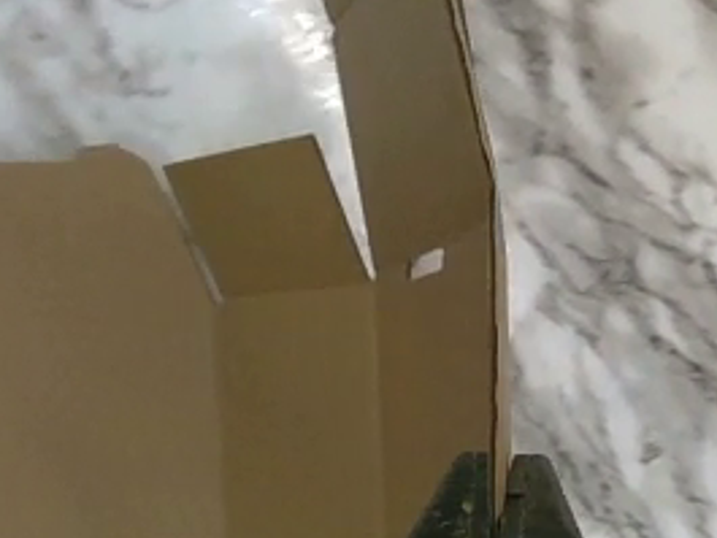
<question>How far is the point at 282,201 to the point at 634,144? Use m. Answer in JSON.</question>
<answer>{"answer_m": 0.107}</answer>
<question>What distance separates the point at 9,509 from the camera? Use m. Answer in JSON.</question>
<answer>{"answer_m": 0.303}</answer>
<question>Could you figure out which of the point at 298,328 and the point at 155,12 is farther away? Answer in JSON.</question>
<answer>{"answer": "point at 155,12"}</answer>
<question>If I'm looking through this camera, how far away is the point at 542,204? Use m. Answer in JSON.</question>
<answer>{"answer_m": 0.321}</answer>
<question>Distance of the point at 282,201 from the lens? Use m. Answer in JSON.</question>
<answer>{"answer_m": 0.313}</answer>
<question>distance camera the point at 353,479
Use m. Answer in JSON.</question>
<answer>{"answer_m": 0.287}</answer>
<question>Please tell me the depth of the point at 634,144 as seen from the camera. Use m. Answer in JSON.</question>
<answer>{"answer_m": 0.322}</answer>
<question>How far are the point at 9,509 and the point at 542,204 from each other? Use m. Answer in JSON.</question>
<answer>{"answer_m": 0.173}</answer>
